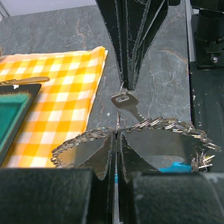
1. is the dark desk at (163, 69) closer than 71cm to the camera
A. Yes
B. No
A. Yes
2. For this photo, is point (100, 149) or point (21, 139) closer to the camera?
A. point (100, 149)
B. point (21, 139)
A. point (100, 149)
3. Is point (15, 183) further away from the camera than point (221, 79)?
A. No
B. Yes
A. No
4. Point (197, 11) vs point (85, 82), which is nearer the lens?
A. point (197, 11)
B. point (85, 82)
B. point (85, 82)
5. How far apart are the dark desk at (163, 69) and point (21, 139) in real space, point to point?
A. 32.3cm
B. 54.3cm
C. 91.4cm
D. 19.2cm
A. 32.3cm
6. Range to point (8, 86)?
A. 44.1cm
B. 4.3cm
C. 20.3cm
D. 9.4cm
A. 44.1cm
